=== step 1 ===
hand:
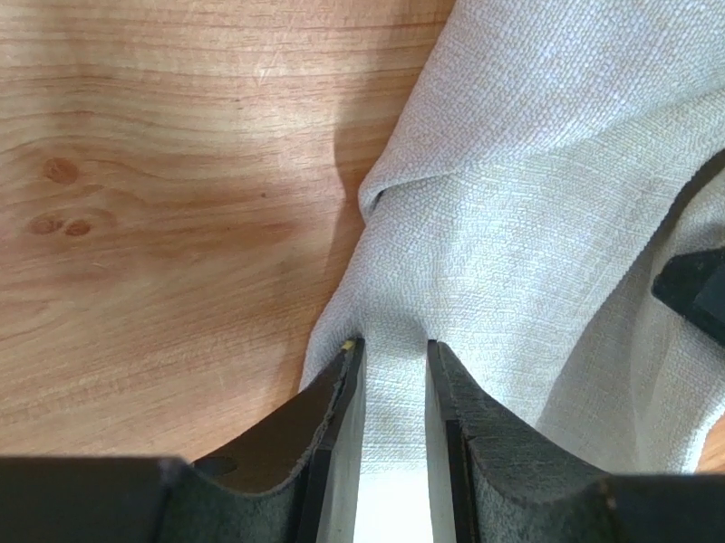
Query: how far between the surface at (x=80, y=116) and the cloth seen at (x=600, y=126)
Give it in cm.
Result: 10.4 cm
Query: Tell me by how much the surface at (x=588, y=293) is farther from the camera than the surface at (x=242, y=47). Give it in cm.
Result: 5.4 cm
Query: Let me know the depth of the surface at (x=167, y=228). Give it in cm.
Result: 12.1 cm
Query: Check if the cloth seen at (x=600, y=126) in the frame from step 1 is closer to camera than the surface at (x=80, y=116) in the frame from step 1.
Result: No
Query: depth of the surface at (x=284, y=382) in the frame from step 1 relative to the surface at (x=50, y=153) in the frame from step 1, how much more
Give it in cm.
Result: 4.5 cm
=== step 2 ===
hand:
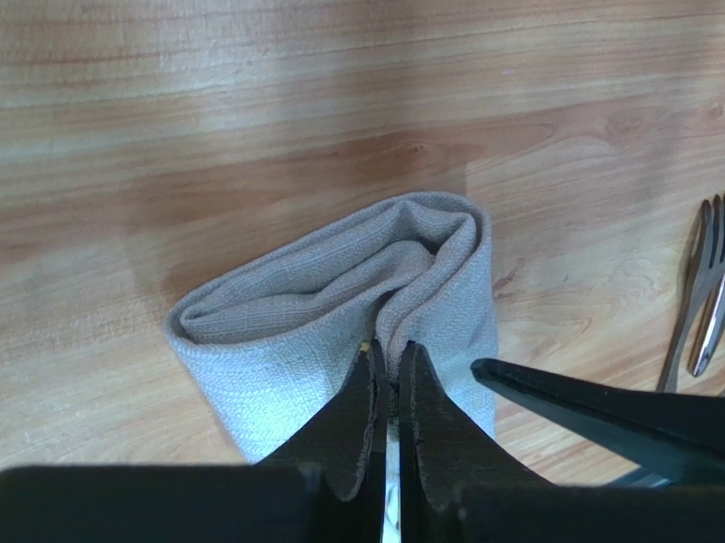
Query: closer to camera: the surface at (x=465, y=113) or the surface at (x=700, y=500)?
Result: The surface at (x=700, y=500)
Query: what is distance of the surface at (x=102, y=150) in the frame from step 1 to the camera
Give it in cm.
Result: 10.9 cm
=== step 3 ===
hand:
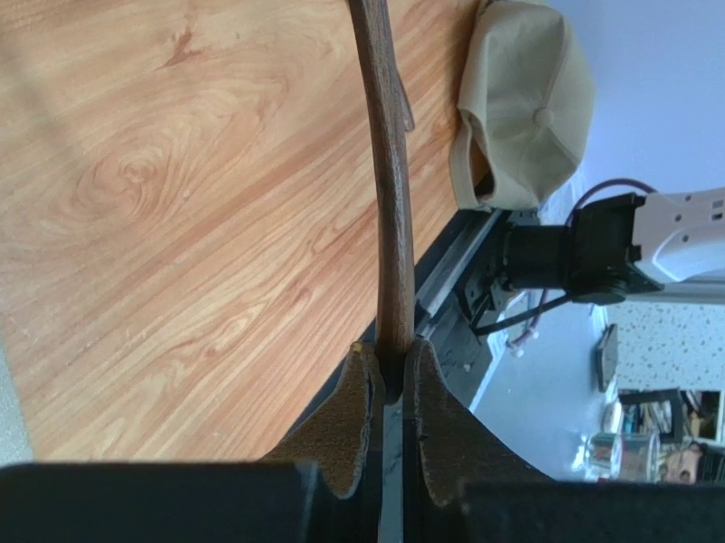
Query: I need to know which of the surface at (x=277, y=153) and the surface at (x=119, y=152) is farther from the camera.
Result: The surface at (x=277, y=153)
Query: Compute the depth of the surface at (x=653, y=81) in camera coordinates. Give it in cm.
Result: 67.9 cm
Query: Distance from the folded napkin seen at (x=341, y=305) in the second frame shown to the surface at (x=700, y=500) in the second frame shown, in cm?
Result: 12.7 cm
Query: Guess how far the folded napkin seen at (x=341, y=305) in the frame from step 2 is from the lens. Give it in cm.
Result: 15.5 cm
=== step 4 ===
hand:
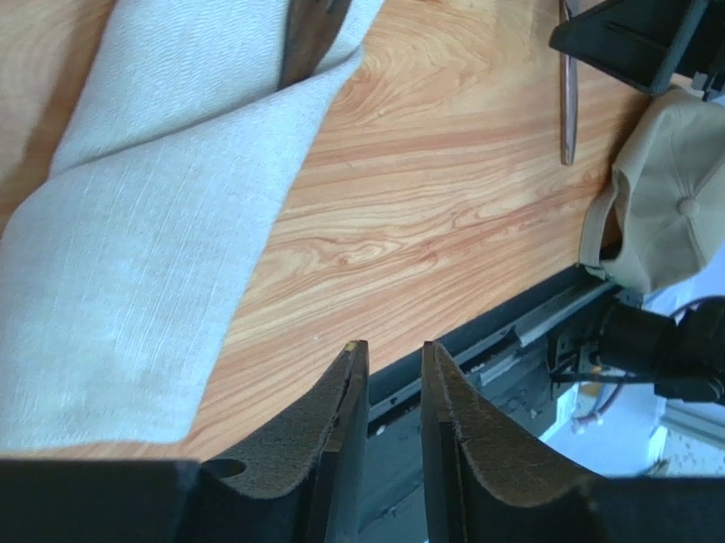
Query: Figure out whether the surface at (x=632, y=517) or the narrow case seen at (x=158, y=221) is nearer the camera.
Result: The surface at (x=632, y=517)
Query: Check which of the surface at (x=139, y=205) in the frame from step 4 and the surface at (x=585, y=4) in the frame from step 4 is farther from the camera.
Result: The surface at (x=585, y=4) in the frame from step 4
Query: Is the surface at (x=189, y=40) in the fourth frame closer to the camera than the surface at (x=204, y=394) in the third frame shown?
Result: Yes
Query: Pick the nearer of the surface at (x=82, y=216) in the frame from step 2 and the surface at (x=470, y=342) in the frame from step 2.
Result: The surface at (x=82, y=216) in the frame from step 2
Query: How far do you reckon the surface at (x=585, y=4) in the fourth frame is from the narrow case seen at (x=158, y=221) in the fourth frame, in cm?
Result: 35.4 cm
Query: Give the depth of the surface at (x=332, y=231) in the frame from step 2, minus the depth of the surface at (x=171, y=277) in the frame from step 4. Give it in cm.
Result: -4.2 cm
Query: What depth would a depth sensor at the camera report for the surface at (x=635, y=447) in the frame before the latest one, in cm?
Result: 84.2 cm
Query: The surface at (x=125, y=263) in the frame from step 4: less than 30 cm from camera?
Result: Yes
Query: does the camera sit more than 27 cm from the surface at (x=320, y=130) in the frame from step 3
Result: Yes
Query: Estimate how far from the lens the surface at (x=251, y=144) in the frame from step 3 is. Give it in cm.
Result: 31.4 cm
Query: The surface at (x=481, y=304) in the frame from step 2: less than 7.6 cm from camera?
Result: No
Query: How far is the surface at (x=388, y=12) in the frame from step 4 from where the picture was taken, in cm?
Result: 28.3 cm
